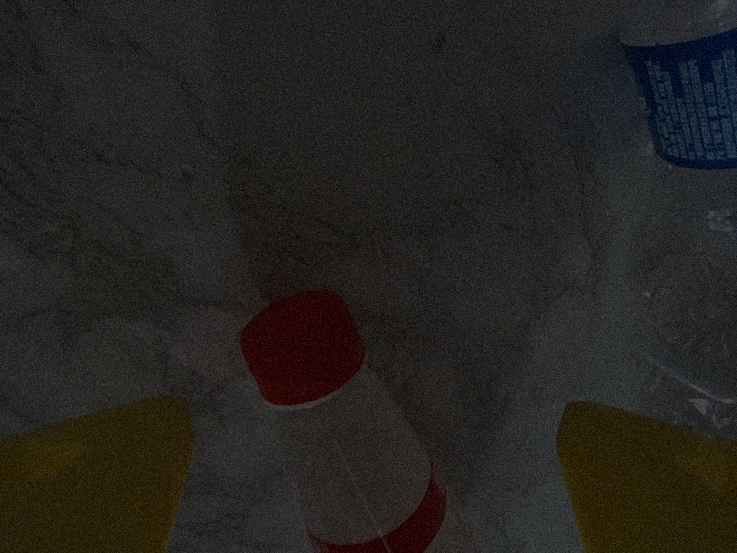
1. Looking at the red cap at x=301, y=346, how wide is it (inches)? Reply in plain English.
Approximately 1.1 inches.
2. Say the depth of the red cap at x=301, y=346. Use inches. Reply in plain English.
4.3 inches.
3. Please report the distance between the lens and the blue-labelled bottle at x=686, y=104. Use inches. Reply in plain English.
Approximately 5.0 inches.
